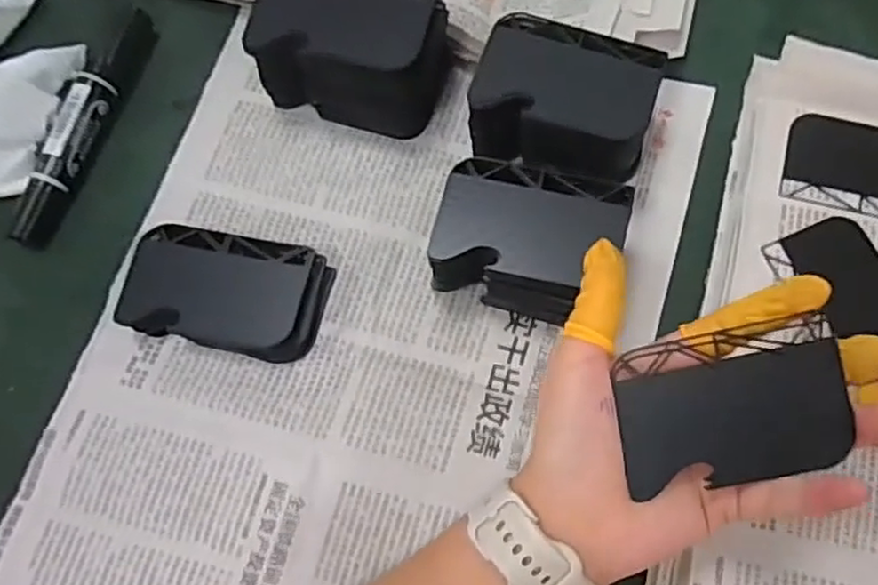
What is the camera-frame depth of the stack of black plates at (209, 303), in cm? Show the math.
Edge pixels: (127, 270), (323, 314)
Real size parallel to the image plane ≈ 9.8 cm
Size in the image = √((323 - 127)² + (314 - 270)²) = 201 px
Focal length ≈ 700 px
Distance = focal length × real size / size in the image = 700 × 9.8 / 201 = 34.1 cm
